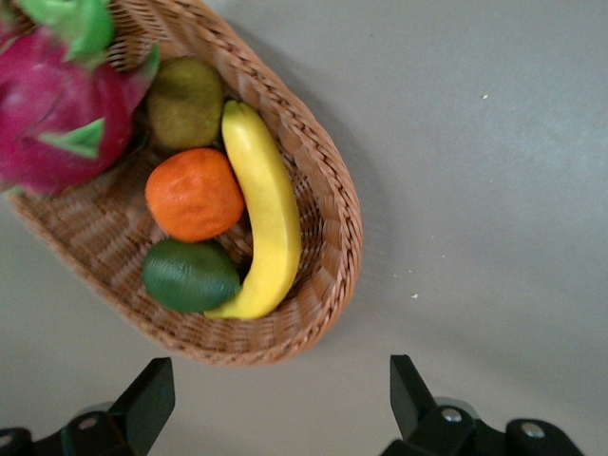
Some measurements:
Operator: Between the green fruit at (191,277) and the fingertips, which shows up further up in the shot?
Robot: the green fruit at (191,277)
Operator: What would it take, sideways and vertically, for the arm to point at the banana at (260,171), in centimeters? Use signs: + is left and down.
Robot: (2.2, -9.0)
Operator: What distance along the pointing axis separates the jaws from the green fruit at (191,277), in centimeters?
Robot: 13.4
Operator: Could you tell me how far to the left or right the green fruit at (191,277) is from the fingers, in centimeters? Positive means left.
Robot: 8.0
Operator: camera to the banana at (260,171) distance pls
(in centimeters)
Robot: 27.8
